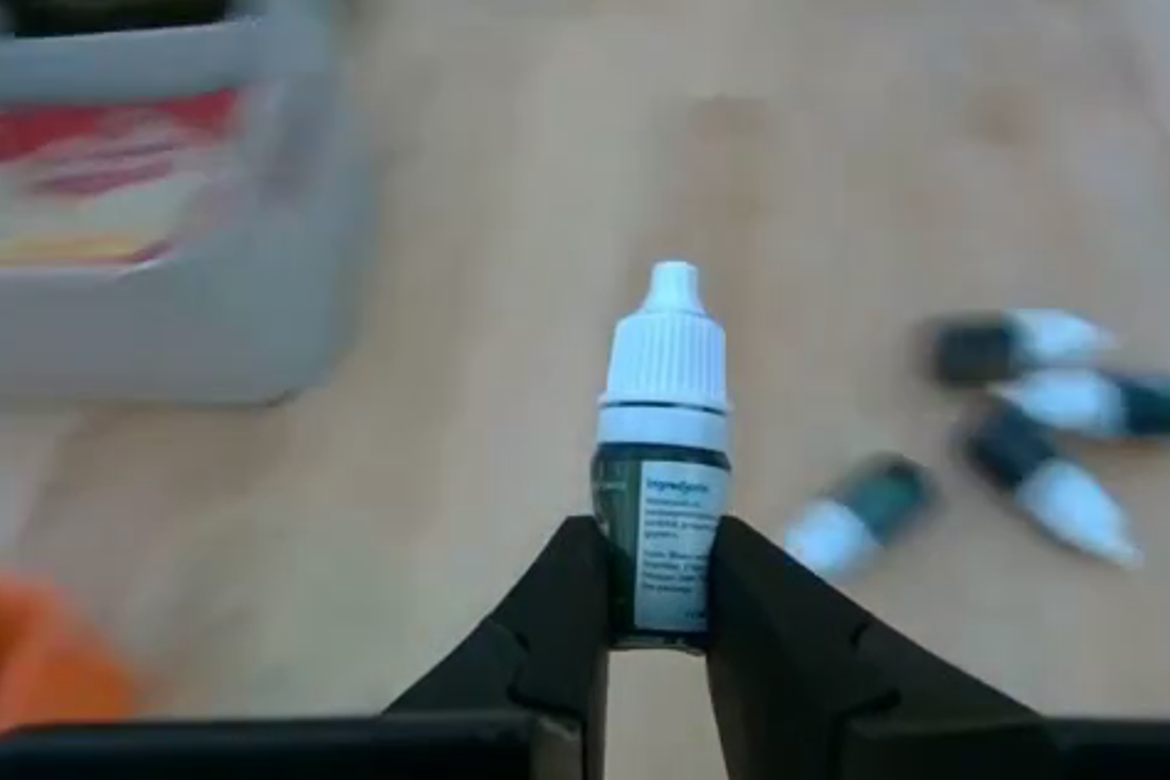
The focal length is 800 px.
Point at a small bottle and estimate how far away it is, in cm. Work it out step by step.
Position in the image: (657, 467)
Edge pixels: (596, 455), (726, 455)
Apparent span = 726 - 596 = 130 px
Physical span ≈ 1.6 cm
Depth = focal length × physical span / apparent span = 800 × 1.6 / 130 = 9.8 cm
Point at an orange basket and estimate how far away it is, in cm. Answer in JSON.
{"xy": [38, 677], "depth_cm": 18.0}
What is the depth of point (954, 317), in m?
0.260
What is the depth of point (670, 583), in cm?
9.0
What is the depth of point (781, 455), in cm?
24.4
